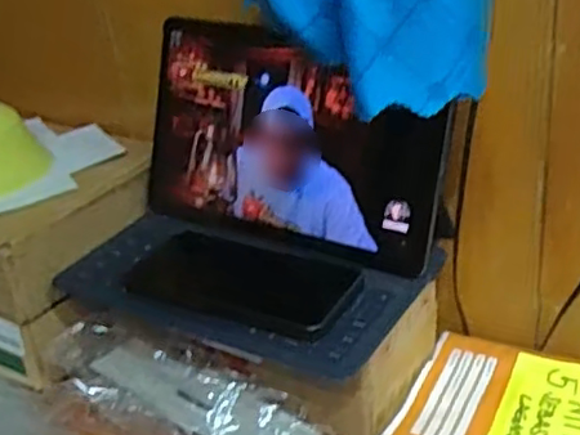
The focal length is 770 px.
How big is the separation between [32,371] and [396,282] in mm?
318

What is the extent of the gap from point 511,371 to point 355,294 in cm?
15.1

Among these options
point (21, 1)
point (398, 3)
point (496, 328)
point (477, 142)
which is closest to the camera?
point (398, 3)

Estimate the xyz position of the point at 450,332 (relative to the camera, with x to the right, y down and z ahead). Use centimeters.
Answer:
(13.6, 9.8, 64.3)

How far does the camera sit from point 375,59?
42.4 cm

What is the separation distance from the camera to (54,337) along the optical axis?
25.79 inches

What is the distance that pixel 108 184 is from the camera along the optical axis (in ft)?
2.25

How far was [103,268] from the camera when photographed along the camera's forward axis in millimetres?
628

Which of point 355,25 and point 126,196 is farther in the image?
point 126,196

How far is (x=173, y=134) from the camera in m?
0.68

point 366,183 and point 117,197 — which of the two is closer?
point 366,183

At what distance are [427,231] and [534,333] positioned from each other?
14.0 centimetres

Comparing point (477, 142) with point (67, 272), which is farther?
point (67, 272)

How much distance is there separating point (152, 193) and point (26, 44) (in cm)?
59.6

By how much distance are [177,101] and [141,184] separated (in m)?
0.09

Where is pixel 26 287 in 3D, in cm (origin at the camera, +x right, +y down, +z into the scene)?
(-20.2, 5.4, 60.8)

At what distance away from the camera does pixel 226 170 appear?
651 mm

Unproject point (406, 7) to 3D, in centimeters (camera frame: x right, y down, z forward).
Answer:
(6.3, -11.3, 41.0)

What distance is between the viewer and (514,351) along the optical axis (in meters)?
0.61

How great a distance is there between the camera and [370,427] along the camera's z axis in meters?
0.56

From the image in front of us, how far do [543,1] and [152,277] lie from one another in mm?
365

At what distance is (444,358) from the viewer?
0.62m

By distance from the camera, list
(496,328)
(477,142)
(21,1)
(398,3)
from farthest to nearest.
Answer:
(21,1)
(496,328)
(477,142)
(398,3)
